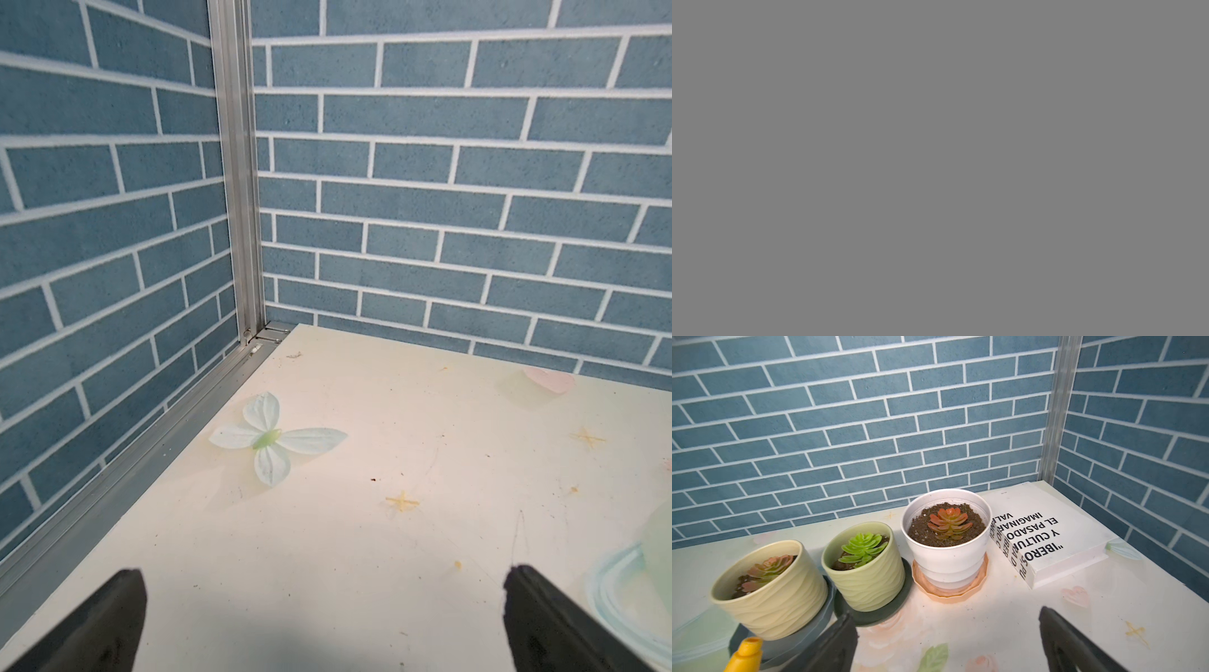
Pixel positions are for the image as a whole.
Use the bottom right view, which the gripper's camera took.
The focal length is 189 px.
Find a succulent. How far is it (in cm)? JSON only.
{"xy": [947, 522], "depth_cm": 28.6}
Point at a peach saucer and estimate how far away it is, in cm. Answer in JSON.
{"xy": [951, 595], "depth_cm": 30.4}
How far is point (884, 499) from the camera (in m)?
0.581
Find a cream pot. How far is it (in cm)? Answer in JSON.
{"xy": [774, 603], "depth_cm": 24.9}
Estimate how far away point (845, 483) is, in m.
0.542
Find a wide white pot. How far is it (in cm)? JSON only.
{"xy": [947, 560], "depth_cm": 23.8}
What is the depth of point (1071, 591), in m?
0.296
